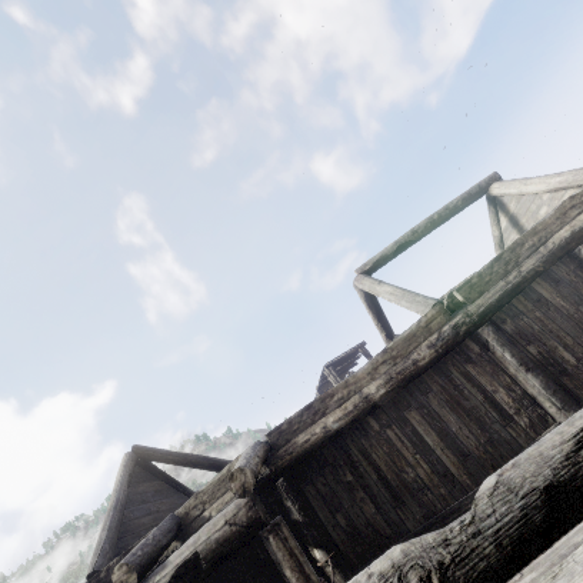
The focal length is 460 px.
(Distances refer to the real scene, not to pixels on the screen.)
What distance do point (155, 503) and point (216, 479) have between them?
6057 mm

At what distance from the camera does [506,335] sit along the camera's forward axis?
340 inches

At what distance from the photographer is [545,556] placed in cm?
129

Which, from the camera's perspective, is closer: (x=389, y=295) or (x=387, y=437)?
(x=387, y=437)

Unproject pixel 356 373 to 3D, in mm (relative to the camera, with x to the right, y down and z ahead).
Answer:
(1260, 1670, 8934)

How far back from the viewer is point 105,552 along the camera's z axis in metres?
9.50

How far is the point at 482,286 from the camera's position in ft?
29.7

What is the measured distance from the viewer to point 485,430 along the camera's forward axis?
808cm

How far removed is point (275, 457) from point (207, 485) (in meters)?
1.51

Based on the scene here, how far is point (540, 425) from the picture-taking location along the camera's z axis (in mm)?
7933

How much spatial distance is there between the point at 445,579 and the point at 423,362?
617cm

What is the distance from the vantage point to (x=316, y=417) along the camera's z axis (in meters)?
8.74

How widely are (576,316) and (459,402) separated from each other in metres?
2.59

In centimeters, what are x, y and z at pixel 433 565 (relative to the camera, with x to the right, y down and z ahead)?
(90, 174, 278)

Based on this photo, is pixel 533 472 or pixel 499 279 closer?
pixel 533 472

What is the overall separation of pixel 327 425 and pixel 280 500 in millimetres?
1667

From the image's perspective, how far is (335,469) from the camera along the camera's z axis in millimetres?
8263

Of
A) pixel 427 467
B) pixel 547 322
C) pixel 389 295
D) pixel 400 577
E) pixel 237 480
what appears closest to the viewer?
pixel 400 577

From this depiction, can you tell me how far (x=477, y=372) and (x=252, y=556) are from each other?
17.7 ft

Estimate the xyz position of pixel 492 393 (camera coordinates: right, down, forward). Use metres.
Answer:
(3.60, 1.90, 8.28)

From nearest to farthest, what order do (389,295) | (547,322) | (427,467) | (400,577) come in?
(400,577), (427,467), (547,322), (389,295)

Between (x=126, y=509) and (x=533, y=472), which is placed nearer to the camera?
(x=533, y=472)

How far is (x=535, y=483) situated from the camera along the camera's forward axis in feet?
9.47
